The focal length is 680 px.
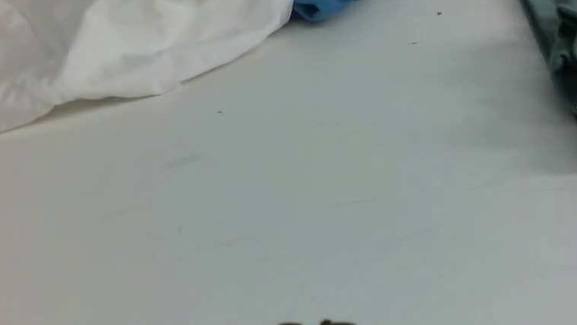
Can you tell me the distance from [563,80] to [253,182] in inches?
6.97

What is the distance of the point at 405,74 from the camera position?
0.424 metres

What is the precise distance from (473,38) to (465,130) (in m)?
0.104

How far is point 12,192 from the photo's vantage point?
0.361 meters

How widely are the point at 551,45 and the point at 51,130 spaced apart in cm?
30.1

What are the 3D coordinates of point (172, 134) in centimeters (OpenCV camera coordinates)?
(-6.6, -1.6, 39.3)

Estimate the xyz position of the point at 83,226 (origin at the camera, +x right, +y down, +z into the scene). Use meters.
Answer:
(-0.100, 0.032, 0.337)

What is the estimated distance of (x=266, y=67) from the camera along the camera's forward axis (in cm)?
44.4

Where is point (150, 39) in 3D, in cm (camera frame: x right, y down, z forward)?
(-8.6, -7.6, 43.5)

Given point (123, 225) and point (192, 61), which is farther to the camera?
point (192, 61)

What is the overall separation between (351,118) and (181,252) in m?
0.131

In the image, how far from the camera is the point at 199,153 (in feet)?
1.236

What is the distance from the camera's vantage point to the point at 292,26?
485mm

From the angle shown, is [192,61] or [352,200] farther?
[192,61]

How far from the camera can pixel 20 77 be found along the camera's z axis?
0.404 metres

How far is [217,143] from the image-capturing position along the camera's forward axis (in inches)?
15.04

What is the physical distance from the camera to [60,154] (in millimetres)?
385

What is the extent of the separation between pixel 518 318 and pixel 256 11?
278 millimetres

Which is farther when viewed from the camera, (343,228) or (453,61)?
(453,61)

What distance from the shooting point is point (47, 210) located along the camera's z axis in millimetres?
348

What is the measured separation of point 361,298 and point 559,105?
0.178 meters
